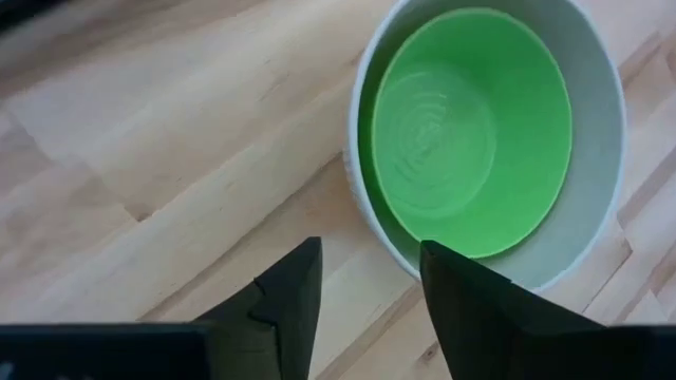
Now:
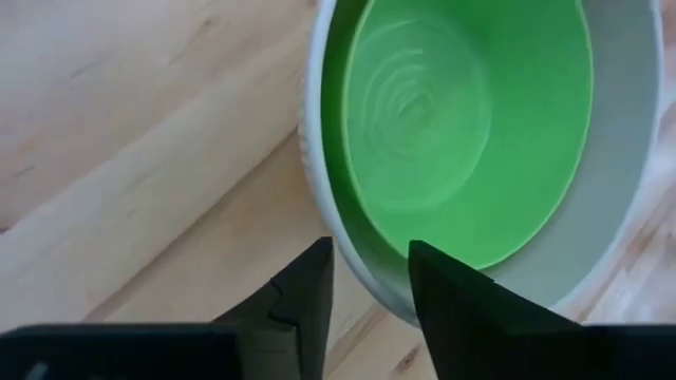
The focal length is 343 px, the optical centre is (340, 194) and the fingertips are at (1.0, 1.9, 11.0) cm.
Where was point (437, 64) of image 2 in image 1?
[450, 103]
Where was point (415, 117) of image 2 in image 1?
[433, 143]
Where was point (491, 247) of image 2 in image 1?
[496, 241]
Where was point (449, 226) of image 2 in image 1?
[462, 228]
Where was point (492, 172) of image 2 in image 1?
[500, 187]
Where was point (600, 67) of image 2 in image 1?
[577, 107]
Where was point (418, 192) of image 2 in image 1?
[437, 202]
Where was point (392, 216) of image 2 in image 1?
[417, 221]
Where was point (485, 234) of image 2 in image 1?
[491, 234]
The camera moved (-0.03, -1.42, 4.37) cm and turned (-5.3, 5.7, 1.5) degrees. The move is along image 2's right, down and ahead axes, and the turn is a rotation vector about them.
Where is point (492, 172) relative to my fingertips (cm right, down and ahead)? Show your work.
Match in image 1: (500, 187)
Lens distortion: small
Without the rotation = (500, 187) rotated by (5.3, -5.7, -1.5) degrees = (460, 152)
Parallax in x = 460 − 492 = -32 px
Pixels from centre = 460 − 340 = 120 px
Depth = (focal length × move right − pixels from centre × move ahead) / parallax = (343 × (-0.03) − 120 × 4.37) / (-32) = (-10.29 − 524.4) / (-32) = -534.69 / (-32) = 16.7 cm
Right of the camera = (x − centre x) × depth / focal length = (492 − 340) × 16.7 / 343 = 7.4 cm
Down from the camera = (y − centre y) × depth / focal length = (172 − 194) × 16.7 / 343 = -1.1 cm
From the fingertips = (right, down, depth) − fingertips = (7.4, -1.1, 16.7) − (1.0, 1.9, 11.0) = (6.4, -3.0, 5.7) cm
Would the fingertips close on that exact spot? no
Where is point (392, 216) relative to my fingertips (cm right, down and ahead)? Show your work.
Match in image 1: (417, 221)
Lens distortion: small
Without the rotation = (417, 221) rotated by (5.3, -5.7, -1.5) degrees = (382, 187)
Parallax in y = 187 − 216 = -29 px
Pixels from centre = 187 − 194 = -7 px
Depth = (focal length × move down − pixels from centre × move ahead) / parallax = (343 × (-1.42) − (-7) × 4.37) / (-29) = (-487.06 − (-30.59)) / (-29) = -456.47 / (-29) = 15.7 cm
Right of the camera = (x − centre x) × depth / focal length = (392 − 340) × 15.7 / 343 = 2.4 cm
Down from the camera = (y − centre y) × depth / focal length = (216 − 194) × 15.7 / 343 = 1.0 cm
From the fingertips = (right, down, depth) − fingertips = (2.4, 1.0, 15.7) − (1.0, 1.9, 11.0) = (1.4, -0.9, 4.7) cm
Would the fingertips close on that exact spot? no
